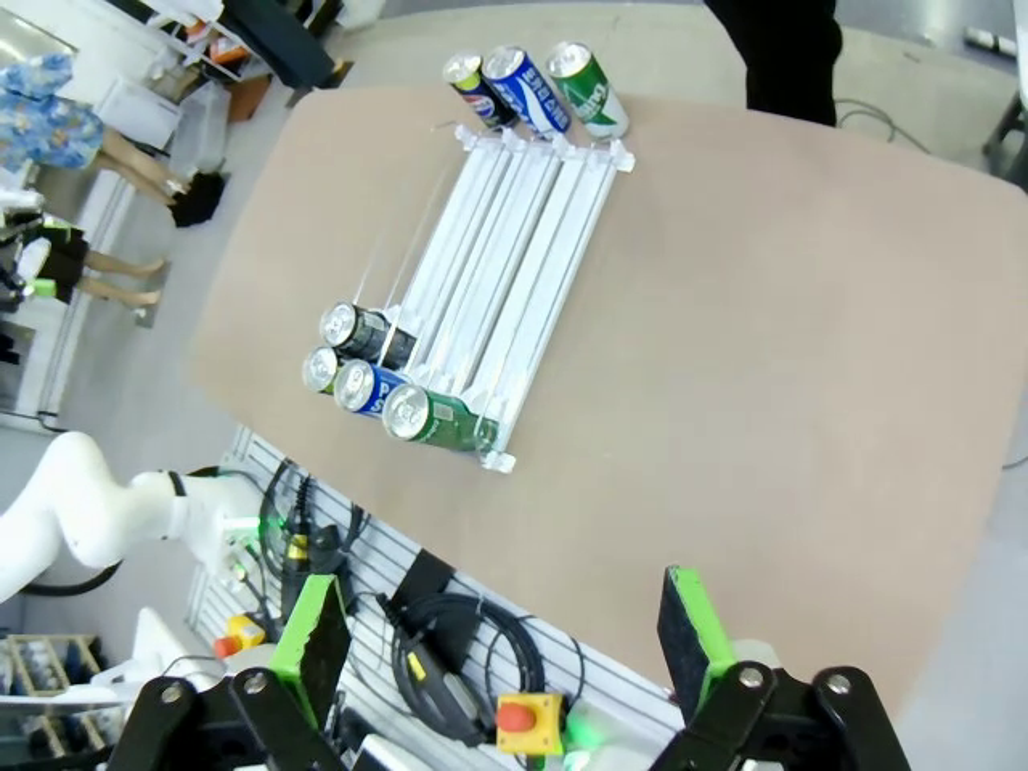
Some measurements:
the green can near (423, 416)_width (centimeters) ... 5
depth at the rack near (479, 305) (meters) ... 0.67
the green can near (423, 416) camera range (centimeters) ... 51
